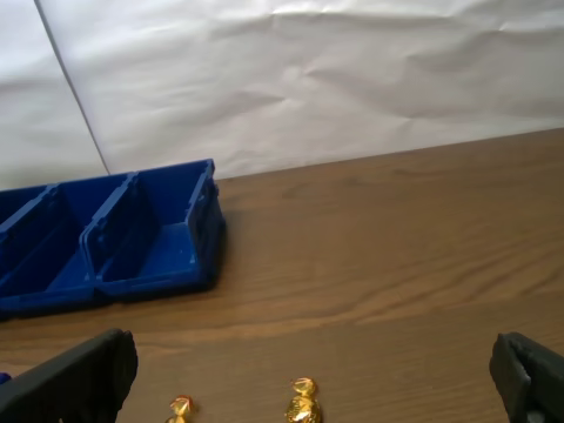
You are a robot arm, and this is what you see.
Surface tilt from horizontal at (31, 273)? Roughly 86 degrees.
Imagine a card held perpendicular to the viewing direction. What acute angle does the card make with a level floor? Roughly 61 degrees.
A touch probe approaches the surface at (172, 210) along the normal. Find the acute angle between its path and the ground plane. Roughly 4 degrees.
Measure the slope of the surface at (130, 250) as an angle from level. Roughly 87 degrees.
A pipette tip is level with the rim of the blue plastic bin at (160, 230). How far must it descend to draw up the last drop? Roughly 7.8 cm.
